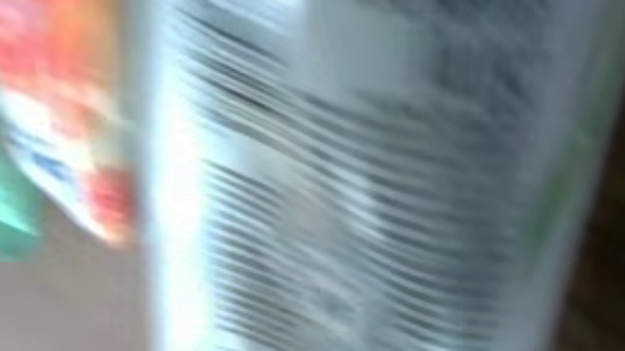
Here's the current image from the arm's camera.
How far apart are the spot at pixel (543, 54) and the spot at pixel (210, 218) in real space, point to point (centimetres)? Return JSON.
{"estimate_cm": 6}

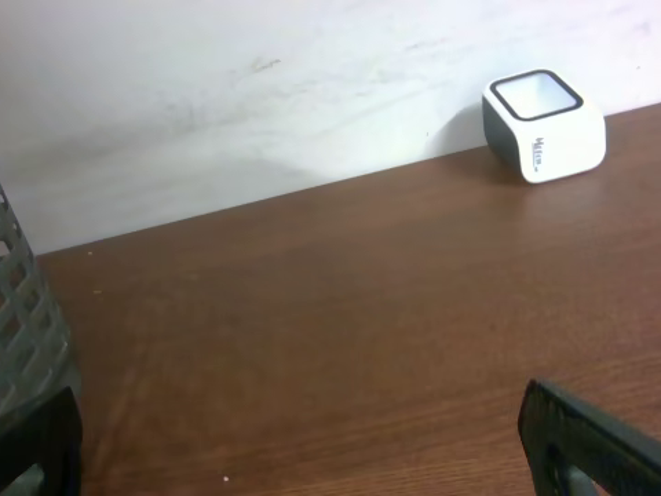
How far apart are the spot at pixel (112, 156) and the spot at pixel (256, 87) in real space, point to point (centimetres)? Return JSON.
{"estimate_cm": 22}

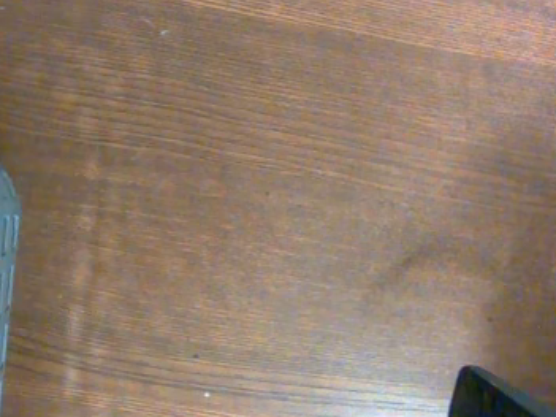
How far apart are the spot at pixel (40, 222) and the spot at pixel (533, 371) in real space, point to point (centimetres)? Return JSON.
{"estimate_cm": 37}

